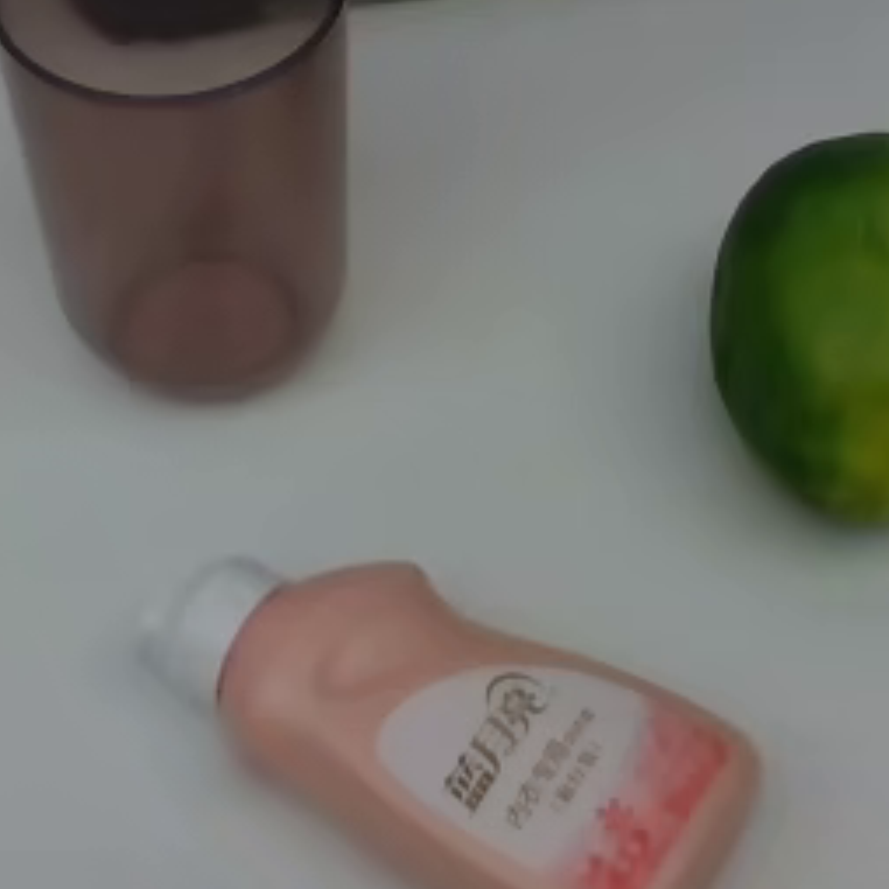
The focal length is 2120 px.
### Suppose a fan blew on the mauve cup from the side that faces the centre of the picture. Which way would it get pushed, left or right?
left

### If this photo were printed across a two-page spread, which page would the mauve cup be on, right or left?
left

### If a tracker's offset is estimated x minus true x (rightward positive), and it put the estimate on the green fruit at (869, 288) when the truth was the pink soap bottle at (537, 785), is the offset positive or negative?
positive

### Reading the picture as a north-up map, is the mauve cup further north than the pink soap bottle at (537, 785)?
yes

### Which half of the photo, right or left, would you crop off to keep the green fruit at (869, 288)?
left

